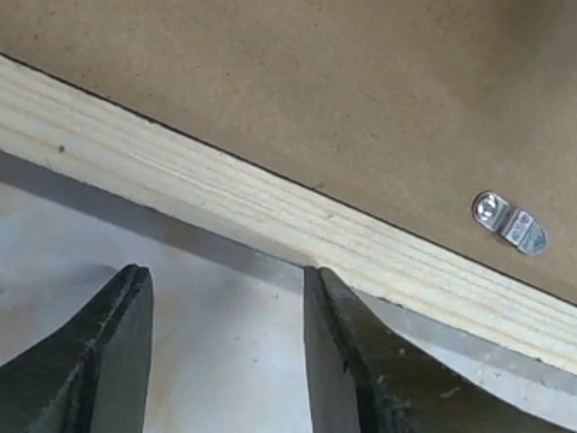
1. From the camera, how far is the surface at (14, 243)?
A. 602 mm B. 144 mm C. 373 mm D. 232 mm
B
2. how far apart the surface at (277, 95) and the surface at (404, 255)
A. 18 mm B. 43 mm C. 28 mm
B
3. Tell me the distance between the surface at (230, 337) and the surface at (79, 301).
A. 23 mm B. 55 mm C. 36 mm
C
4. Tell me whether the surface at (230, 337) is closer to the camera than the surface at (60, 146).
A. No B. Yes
A
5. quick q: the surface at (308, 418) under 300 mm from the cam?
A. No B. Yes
B
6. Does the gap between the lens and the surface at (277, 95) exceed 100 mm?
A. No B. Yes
B
